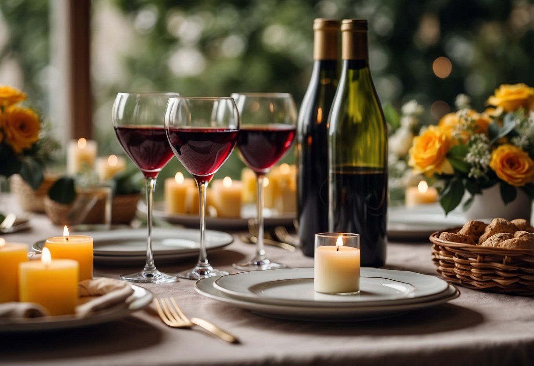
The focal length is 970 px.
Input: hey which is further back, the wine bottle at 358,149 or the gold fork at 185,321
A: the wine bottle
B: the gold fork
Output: A
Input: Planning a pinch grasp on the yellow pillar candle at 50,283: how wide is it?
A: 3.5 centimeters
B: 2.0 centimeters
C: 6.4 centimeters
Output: C
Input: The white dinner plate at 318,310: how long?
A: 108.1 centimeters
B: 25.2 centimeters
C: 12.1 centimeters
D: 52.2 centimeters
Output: B
